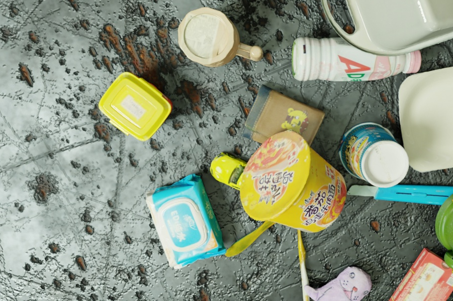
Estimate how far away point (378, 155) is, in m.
0.665
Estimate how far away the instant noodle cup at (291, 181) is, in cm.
69.5
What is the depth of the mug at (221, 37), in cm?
68.5
